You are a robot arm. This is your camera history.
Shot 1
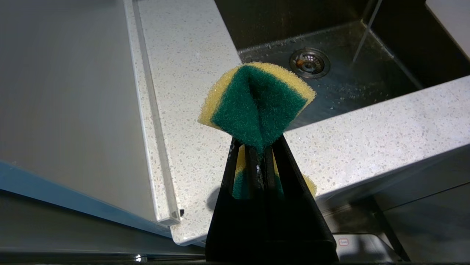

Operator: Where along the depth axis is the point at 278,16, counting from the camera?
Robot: 26.4 inches
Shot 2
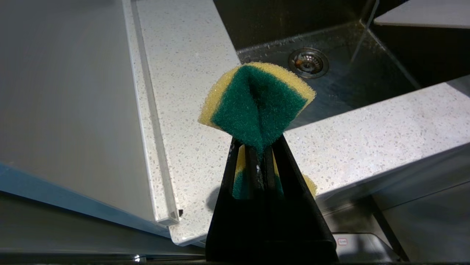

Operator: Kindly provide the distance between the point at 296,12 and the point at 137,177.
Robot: 25.5 inches
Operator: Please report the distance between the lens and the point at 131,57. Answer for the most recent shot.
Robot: 14.5 inches
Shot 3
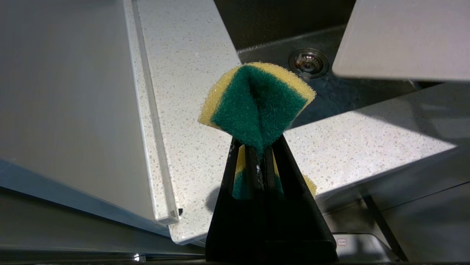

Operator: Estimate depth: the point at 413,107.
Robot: 14.7 inches
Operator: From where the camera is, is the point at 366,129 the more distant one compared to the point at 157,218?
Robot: yes
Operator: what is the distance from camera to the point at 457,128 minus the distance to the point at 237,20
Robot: -11.3 inches
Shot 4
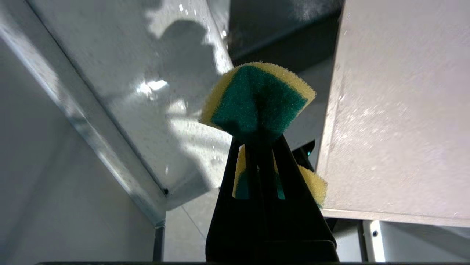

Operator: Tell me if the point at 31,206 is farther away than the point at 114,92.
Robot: no
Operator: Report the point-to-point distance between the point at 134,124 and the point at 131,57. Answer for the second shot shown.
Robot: 5.5 inches
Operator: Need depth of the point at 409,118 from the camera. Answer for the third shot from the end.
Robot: 14.2 inches
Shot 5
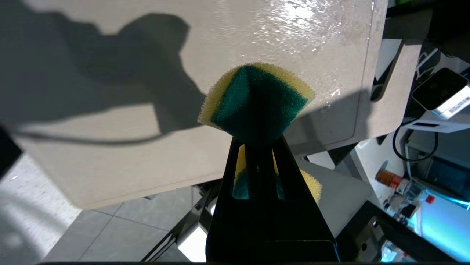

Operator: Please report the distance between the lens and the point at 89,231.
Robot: 51.7 inches
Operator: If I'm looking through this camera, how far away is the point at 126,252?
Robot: 58.6 inches
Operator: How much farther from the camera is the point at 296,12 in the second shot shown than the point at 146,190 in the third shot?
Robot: 16.6 inches
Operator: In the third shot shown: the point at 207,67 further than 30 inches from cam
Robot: no
